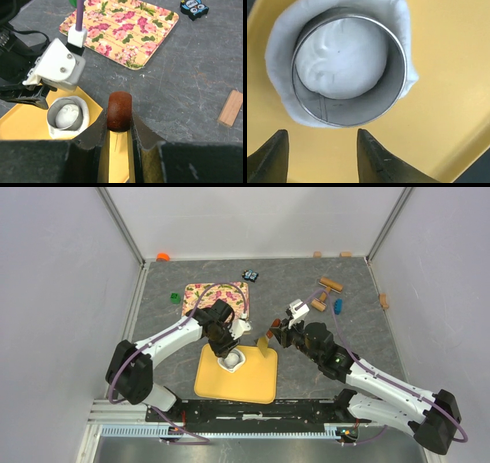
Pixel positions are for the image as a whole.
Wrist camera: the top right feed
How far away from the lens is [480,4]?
20.0cm

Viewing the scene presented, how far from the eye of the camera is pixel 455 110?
0.791ft

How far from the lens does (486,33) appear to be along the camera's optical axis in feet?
0.70

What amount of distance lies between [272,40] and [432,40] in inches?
4.44

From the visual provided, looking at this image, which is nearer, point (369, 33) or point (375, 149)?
point (375, 149)

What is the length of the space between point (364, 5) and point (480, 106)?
142 mm

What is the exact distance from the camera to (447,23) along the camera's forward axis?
0.20 meters

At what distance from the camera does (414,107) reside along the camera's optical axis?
23.0 cm

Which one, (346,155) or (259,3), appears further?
(346,155)

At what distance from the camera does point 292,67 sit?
0.506ft

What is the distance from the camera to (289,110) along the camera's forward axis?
0.18m

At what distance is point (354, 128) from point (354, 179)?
0.06 m

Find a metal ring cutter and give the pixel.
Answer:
(394, 85)

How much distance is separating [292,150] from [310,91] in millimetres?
67

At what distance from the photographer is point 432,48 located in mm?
208

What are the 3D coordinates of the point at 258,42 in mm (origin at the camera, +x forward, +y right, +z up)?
(175, -74, 33)

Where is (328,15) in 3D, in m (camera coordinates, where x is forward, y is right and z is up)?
(0.149, -0.023, 0.041)

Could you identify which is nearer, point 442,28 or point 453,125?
point 442,28
